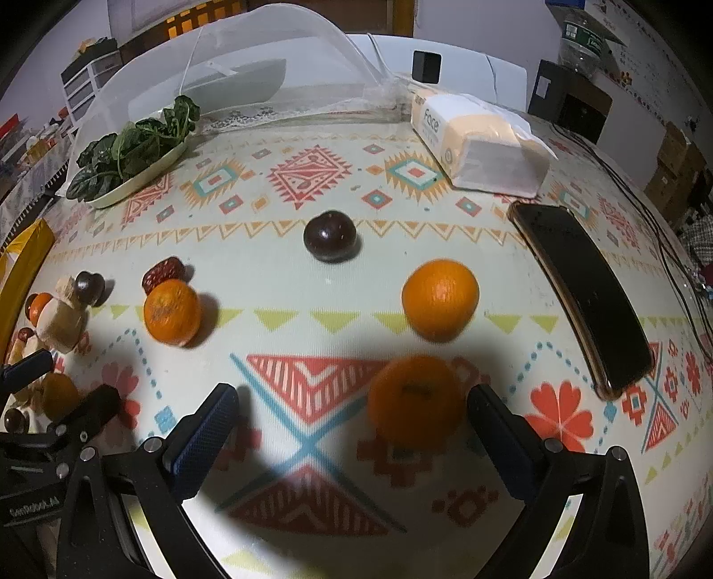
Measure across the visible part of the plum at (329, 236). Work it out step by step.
Real size ≈ 3.0 cm
Edges: (304, 243), (356, 230)
Size in the image = √((356 - 304)² + (243 - 230)²) = 54 px
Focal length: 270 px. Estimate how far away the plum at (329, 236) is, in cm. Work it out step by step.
Distance = focal length × real size / size in the image = 270 × 3.0 / 54 = 15.0 cm
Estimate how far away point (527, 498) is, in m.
0.052
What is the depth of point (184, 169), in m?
0.240
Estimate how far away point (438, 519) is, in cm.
8.5
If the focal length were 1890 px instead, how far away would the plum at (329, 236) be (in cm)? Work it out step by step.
Distance = focal length × real size / size in the image = 1890 × 3.0 / 54 = 105.0 cm
